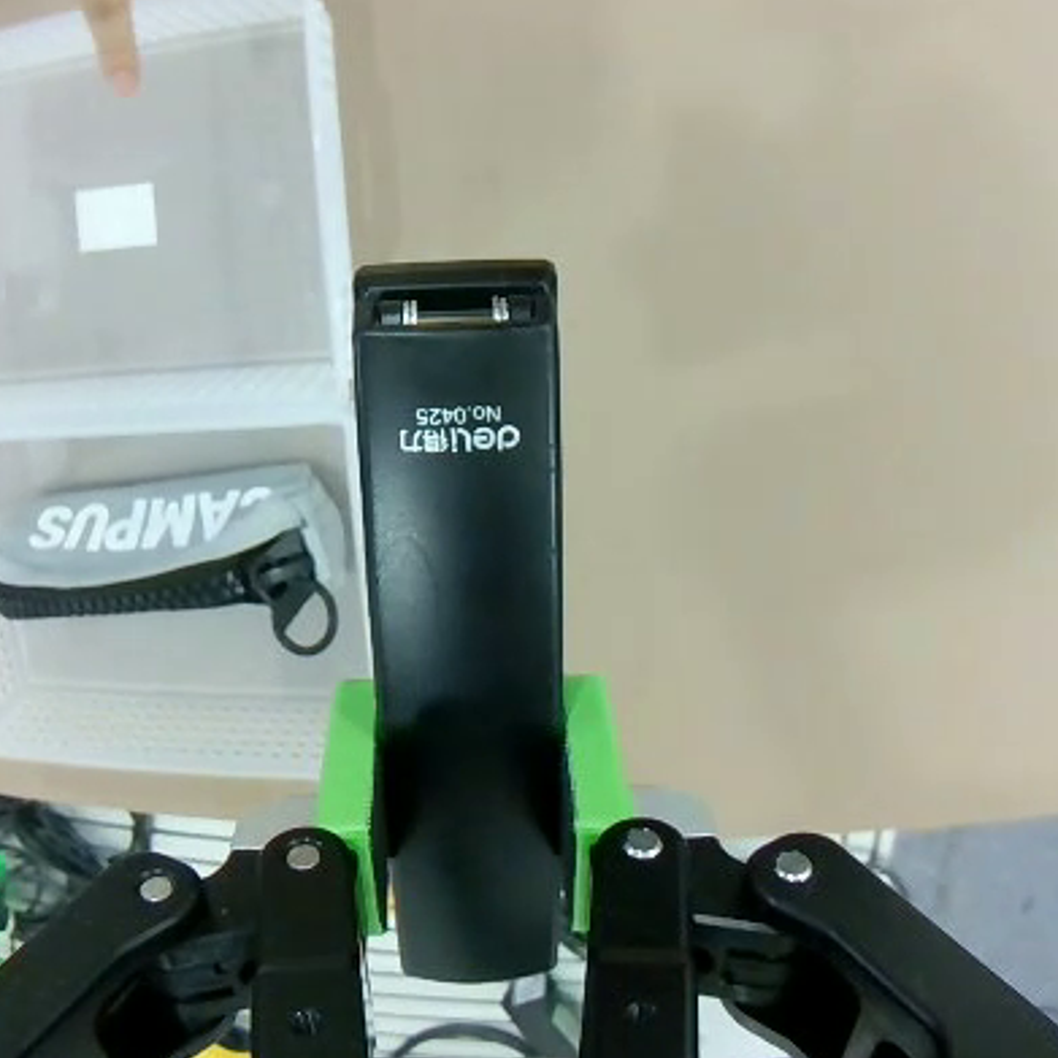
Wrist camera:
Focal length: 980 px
<question>How wide does the black stapler seen at [458, 637] measure?
Options: 46 millimetres | 89 millimetres | 24 millimetres</question>
<answer>24 millimetres</answer>
